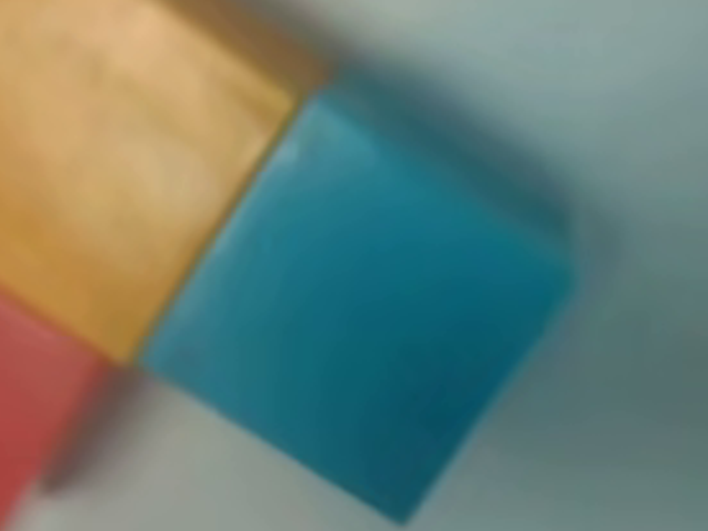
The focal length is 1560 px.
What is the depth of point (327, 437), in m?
0.20
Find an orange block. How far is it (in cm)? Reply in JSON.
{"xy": [85, 109], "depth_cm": 18.4}
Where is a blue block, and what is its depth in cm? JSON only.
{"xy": [375, 288], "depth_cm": 19.4}
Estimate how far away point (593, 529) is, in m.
0.24
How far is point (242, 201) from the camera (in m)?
0.19
